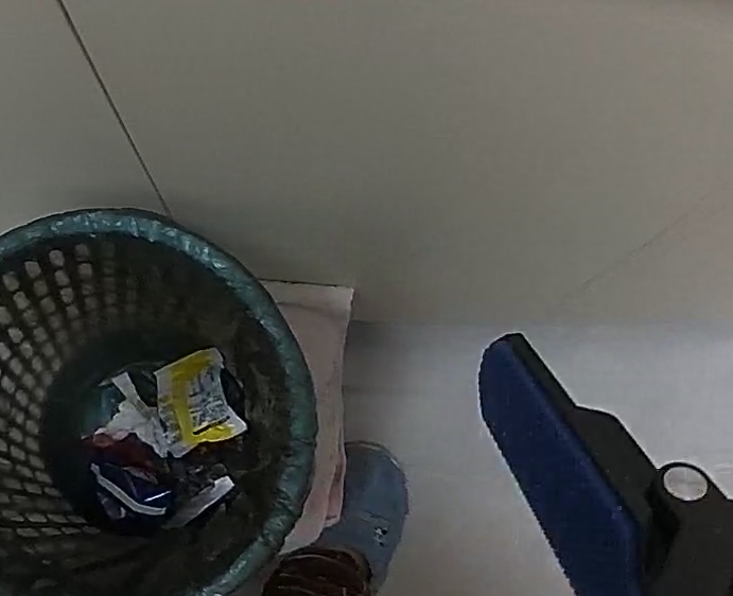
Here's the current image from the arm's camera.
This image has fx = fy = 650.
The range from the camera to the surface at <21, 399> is 0.509 meters.
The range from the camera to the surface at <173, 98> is 0.301 meters.
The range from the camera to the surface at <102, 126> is 0.334 meters.
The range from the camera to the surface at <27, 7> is 0.225 meters.
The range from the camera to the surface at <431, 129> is 0.331 meters.
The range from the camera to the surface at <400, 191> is 0.414 meters.
